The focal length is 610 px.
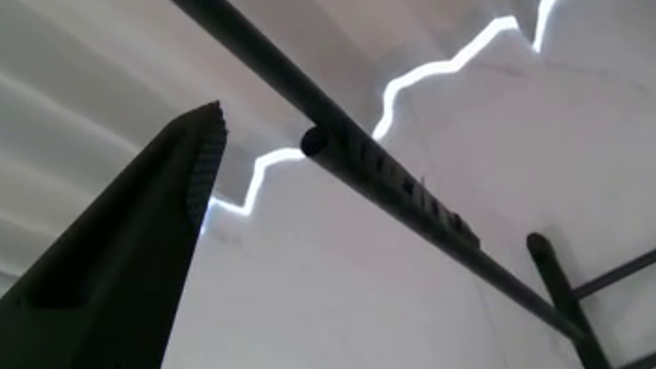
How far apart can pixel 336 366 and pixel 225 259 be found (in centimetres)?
42.6

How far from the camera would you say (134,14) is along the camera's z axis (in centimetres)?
111.6

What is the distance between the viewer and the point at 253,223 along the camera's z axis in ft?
4.951

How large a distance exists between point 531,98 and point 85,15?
2.810ft

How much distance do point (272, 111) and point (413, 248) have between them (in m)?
0.447

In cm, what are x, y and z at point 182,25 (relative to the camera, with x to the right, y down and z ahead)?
(-26.4, -29.7, 114.8)

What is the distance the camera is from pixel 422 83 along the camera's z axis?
54.04 inches

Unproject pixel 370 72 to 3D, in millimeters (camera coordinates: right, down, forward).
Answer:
(98, -252, 1342)

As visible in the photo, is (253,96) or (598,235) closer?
(598,235)

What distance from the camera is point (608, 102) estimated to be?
3.620ft

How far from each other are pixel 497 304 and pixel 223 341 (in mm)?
650

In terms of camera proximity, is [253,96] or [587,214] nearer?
[587,214]

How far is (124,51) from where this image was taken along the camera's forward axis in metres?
1.198

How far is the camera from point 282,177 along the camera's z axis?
1510 millimetres

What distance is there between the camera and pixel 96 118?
4.096 ft

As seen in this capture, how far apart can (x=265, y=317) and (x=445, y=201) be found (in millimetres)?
481

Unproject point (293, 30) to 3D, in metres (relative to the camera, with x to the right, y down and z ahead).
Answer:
(-0.063, -0.302, 1.190)

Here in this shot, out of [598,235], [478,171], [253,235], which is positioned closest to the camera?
[598,235]

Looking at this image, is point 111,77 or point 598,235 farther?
point 111,77

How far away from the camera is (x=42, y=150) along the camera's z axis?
1297mm

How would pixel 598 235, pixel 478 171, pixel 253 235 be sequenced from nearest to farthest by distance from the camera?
pixel 598 235
pixel 478 171
pixel 253 235

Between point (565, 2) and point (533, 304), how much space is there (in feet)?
2.497

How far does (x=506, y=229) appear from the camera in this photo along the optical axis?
113.4 cm
